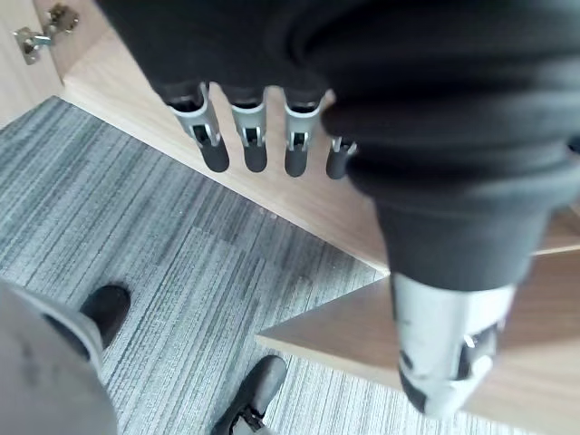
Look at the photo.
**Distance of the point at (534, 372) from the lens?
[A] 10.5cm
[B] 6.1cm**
A

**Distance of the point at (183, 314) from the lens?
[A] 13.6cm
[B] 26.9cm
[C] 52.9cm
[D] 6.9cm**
C

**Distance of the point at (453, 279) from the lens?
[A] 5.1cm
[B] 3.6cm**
A

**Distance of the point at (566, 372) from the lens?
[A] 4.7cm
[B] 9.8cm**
B

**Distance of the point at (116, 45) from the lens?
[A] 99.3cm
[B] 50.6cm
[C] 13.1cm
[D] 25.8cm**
B

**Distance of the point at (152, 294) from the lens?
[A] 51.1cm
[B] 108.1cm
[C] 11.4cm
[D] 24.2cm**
A

